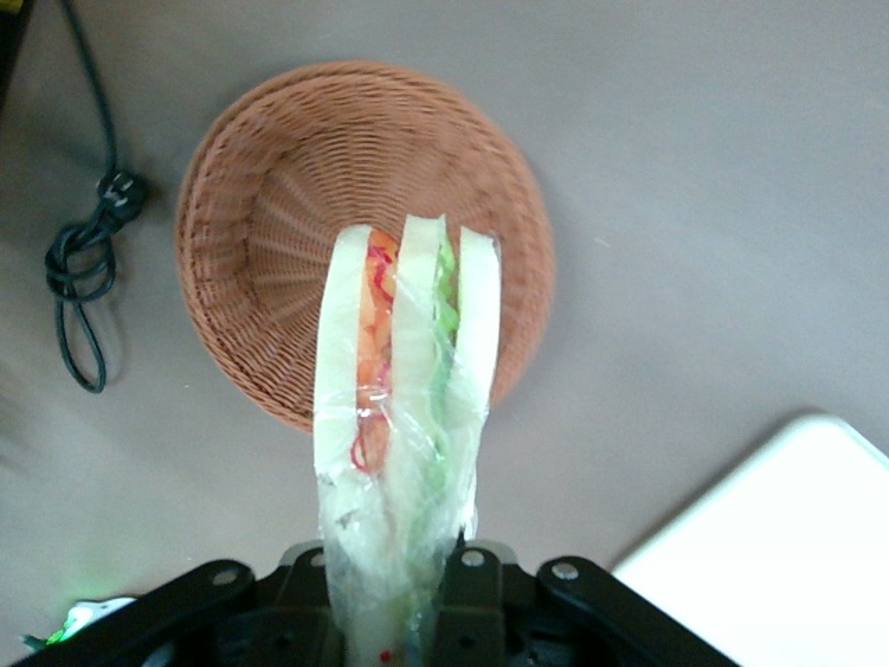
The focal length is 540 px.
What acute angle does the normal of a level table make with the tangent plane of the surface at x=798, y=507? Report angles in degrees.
about 89 deg

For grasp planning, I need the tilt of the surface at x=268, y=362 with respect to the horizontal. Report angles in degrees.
about 57 deg

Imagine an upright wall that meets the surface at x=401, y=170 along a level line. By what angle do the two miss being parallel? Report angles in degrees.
about 88 deg

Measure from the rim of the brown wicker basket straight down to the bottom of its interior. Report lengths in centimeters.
about 4 centimeters

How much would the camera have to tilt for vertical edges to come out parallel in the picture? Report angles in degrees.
about 71 deg

